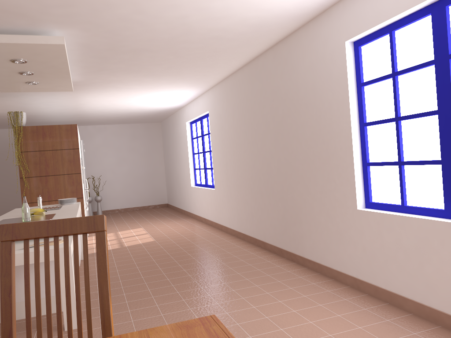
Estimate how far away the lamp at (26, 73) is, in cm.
433.7
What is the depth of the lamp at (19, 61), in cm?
386.0
